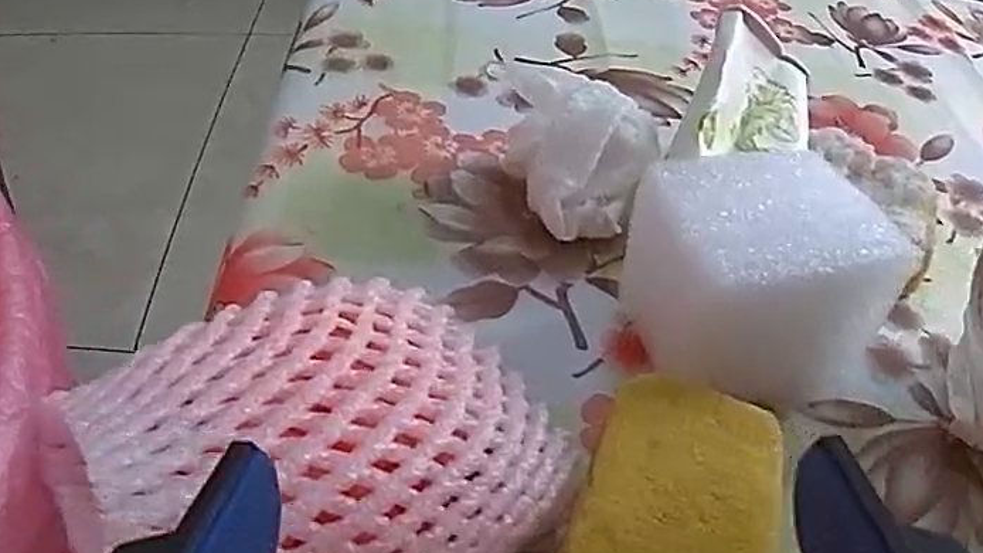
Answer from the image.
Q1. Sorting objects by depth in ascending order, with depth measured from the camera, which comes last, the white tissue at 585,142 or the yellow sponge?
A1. The white tissue.

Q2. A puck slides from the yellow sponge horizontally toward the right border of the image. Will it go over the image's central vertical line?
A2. No.

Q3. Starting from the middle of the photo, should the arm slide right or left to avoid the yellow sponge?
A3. Left.

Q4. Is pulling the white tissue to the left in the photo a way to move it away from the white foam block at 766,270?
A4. Yes.

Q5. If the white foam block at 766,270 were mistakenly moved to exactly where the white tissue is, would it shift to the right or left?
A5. Left.

